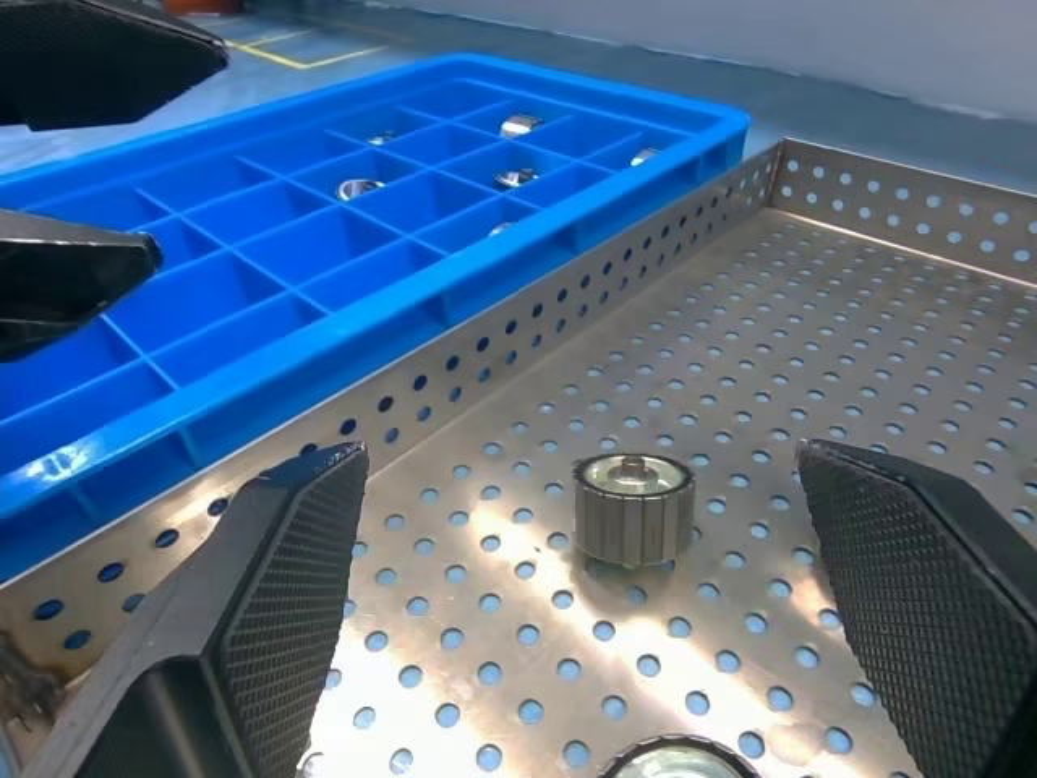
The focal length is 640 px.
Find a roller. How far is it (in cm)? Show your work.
Pixel: (632, 506)
Endpoints: (574, 512), (692, 512)
Span in the image = 692 − 574 = 118 px
Real span ≈ 3.7 cm
Depth = focal length × real span / span in the image = 640 × 3.7 / 118 = 20.1 cm
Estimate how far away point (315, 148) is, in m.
0.436
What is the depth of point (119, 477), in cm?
18.0
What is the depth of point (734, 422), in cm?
26.5
